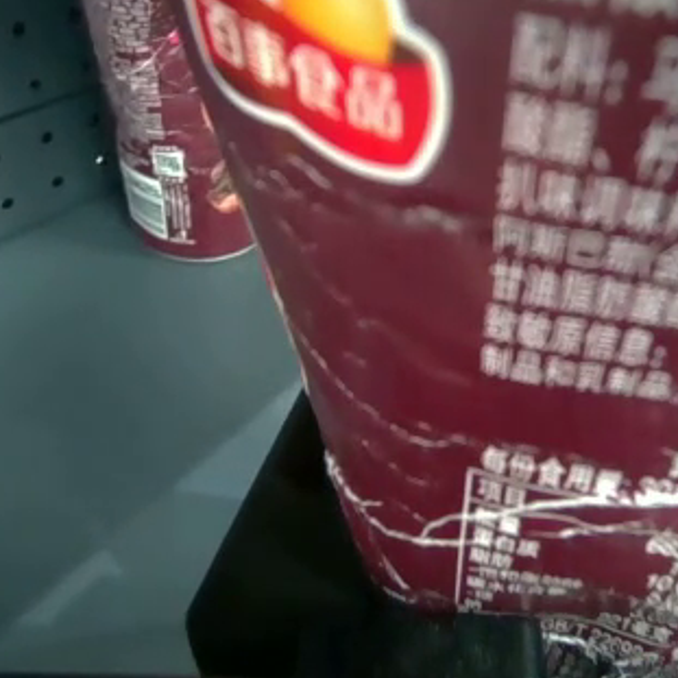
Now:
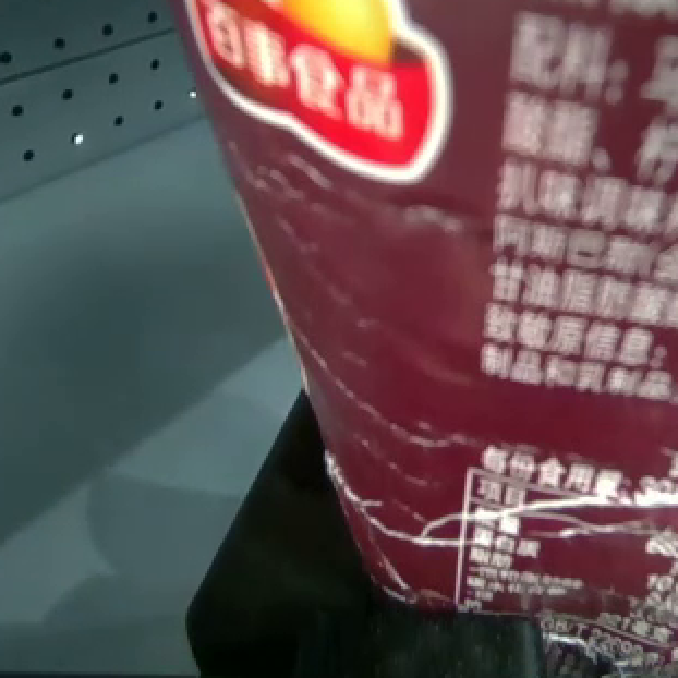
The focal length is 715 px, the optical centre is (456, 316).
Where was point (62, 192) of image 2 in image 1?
[47, 240]
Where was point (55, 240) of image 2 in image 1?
[41, 294]
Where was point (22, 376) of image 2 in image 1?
[10, 449]
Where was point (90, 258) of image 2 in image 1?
[79, 312]
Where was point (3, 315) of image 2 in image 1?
out of view
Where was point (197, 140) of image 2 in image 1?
hidden
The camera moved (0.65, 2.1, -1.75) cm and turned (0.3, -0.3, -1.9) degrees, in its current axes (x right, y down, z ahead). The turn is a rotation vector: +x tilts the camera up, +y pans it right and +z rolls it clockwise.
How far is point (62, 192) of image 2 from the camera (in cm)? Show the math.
Same point in image 1: (47, 240)
Lens distortion: small
With the camera's turn undone = (47, 240) rotated by (-0.3, 0.3, 1.9) degrees = (55, 231)
Disparity in y = 231 - 192 = 39 px
Pixels from centre = 231 - 316 = -85 px
Depth = (focal length * move down - pixels from centre * move ahead) / disparity = (715 * 2.1 - (-85) * (-1.75)) / 39 = (1501.5 - 148.75) / 39 = 1352.75 / 39 = 34.7 cm
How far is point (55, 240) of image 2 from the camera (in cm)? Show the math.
Same point in image 1: (41, 294)
Lens distortion: small
With the camera's turn undone = (41, 294) rotated by (-0.3, 0.3, 1.9) degrees = (47, 284)
Disparity in y = 284 - 240 = 44 px
Pixels from centre = 284 - 316 = -32 px
Depth = (focal length * move down - pixels from centre * move ahead) / disparity = (715 * 2.1 - (-32) * (-1.75)) / 44 = (1501.5 - 56) / 44 = 1445.5 / 44 = 32.9 cm
